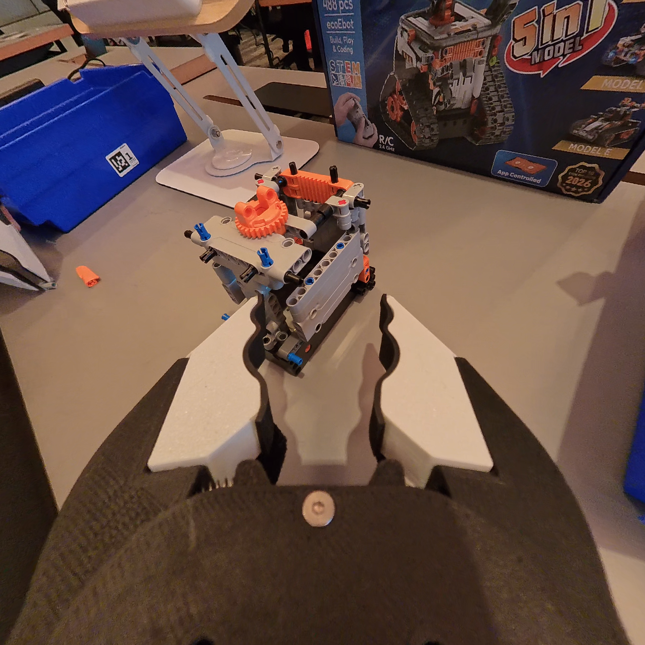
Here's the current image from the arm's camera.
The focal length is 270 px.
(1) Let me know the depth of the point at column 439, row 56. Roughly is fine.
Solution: 9in.
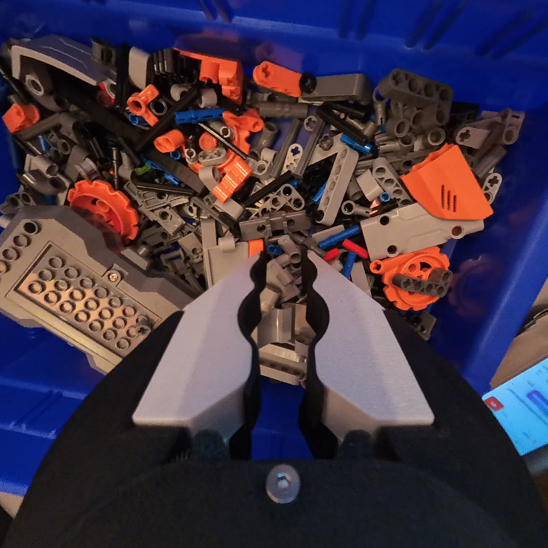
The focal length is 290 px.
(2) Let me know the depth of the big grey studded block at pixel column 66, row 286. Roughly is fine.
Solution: 6in.
